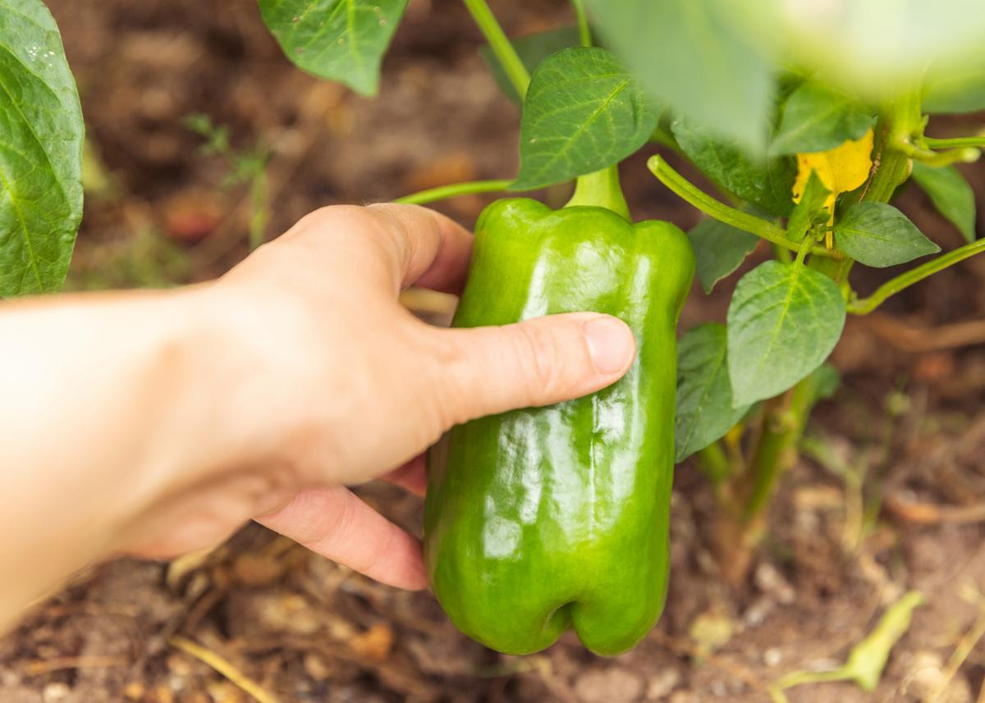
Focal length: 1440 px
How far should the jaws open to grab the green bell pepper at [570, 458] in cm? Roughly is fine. About 6 centimeters
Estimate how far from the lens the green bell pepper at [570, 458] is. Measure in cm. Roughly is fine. About 40 centimeters
